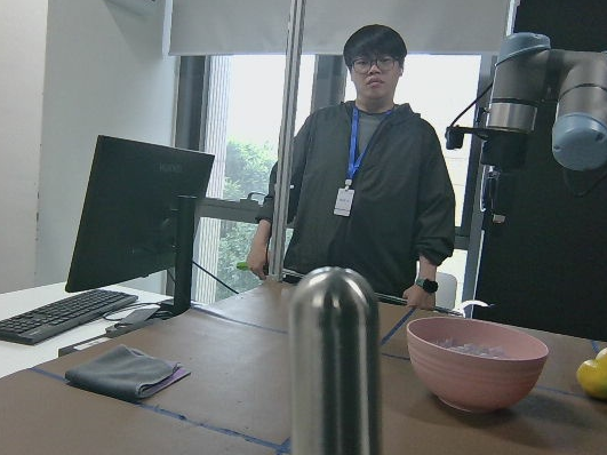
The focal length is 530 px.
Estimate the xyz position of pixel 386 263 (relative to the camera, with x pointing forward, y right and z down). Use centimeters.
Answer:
(162.5, 25.5, 11.0)

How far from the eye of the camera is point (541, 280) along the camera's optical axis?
1.948 meters

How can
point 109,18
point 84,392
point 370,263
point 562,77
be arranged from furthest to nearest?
point 109,18
point 370,263
point 562,77
point 84,392

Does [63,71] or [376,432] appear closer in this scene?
[376,432]

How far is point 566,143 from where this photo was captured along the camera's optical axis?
0.722 meters

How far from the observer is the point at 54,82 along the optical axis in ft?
7.355

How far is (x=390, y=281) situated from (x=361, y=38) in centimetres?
74.6

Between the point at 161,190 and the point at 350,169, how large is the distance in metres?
0.636

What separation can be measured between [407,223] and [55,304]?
102.1 cm

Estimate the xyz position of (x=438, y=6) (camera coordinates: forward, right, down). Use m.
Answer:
(2.326, 0.588, -0.965)

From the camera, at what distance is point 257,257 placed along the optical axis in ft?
5.197

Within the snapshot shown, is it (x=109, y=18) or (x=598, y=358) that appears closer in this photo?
(x=598, y=358)

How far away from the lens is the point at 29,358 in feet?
3.432

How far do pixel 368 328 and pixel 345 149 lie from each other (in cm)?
159.6

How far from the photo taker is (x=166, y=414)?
65.3cm

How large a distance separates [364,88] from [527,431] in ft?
3.885

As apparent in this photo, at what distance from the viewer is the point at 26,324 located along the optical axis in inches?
46.76

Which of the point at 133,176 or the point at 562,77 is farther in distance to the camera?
the point at 133,176

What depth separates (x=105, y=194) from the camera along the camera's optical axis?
1.058 metres

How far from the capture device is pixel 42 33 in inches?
83.92

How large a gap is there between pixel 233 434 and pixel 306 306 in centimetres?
55.7

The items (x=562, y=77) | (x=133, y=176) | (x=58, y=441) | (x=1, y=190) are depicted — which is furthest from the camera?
(x=1, y=190)

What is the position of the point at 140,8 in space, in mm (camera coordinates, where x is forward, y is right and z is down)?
(2609, -803, -1076)
